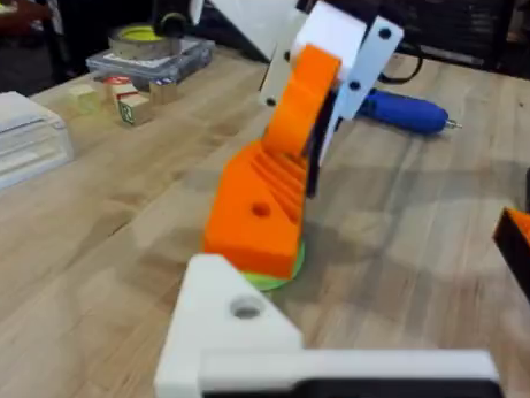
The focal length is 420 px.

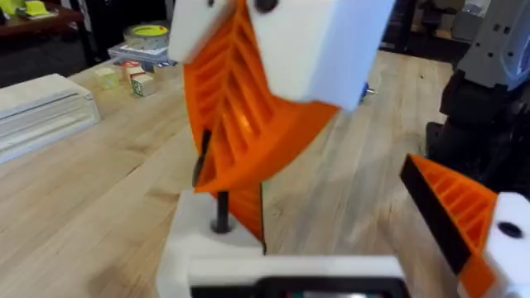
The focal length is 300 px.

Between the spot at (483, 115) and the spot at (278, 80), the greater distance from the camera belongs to the spot at (483, 115).
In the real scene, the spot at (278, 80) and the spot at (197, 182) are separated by 2.5in, point to point.
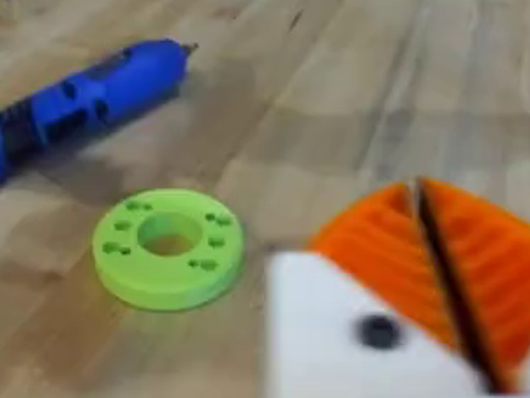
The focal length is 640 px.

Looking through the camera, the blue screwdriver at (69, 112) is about 17.7in away.
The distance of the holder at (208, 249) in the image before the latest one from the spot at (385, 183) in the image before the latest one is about 14.3in.
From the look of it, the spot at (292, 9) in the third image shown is 27.0in from the camera.
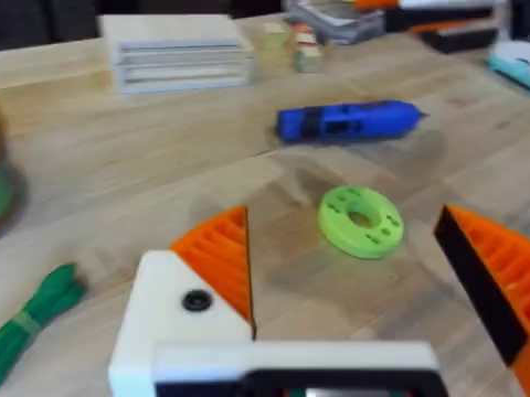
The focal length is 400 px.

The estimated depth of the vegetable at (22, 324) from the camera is 11.1in.
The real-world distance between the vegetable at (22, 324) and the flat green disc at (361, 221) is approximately 12.9in.
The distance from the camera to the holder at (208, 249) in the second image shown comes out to 4.7in.
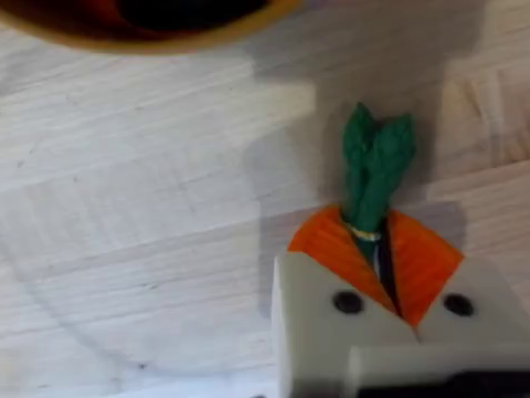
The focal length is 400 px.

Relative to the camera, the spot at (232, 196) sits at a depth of 8.3in.
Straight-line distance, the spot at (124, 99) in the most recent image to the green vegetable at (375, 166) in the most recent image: 5.0in.
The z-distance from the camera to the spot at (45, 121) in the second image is 17.9in.
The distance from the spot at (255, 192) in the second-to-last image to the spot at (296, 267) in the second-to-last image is 3.9in.
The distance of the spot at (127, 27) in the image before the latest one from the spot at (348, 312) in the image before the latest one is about 17.6in.
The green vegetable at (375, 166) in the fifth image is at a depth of 7.6in.
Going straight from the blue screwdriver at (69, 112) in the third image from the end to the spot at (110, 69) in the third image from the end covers 2.0in.
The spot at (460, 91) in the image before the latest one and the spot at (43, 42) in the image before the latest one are 86.5in apart.
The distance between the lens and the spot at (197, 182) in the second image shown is 5.4in.
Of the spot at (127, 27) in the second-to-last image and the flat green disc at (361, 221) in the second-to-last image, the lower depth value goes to the flat green disc at (361, 221) in the second-to-last image.
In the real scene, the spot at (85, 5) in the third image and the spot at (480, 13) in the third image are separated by 17.0in, point to point.
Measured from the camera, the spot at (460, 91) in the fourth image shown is 27.1in away.
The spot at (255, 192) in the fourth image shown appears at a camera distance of 17.4in.
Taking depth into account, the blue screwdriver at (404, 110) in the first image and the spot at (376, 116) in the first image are 1.8in apart.
